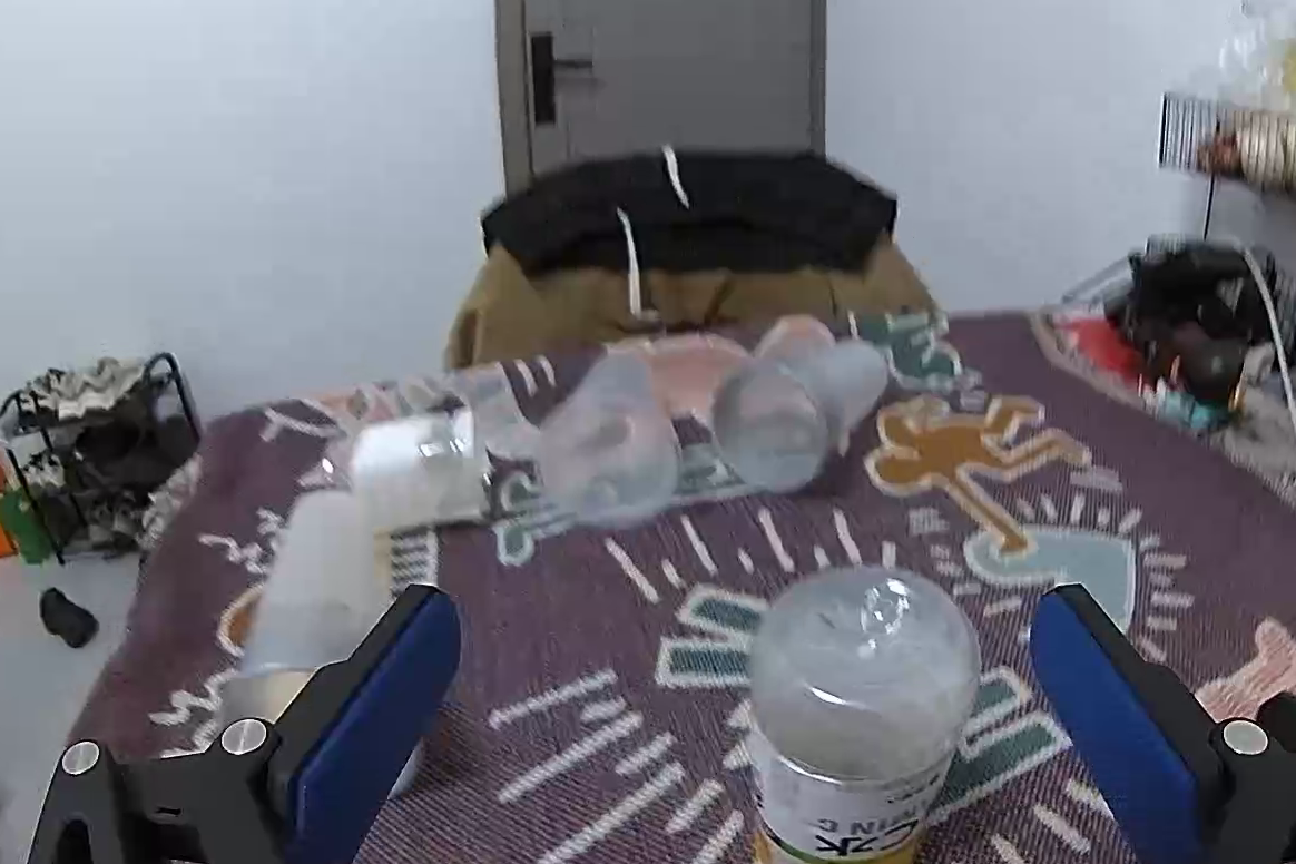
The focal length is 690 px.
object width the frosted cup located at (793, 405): 7.9 centimeters
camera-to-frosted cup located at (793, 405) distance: 42.5 centimeters
